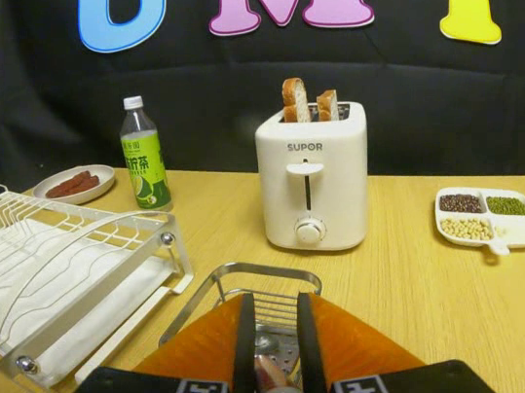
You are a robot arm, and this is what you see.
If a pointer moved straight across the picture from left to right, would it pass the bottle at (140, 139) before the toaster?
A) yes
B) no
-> A) yes
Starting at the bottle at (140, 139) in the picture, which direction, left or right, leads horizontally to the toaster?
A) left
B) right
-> B) right
